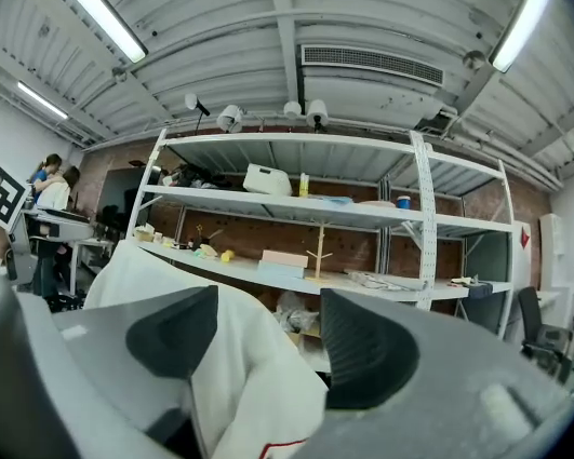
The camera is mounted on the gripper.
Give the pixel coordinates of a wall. (x=251, y=233)
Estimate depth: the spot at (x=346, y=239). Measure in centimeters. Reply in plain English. 142cm or so.
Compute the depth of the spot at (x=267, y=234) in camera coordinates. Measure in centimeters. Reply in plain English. Its depth is about 147cm.
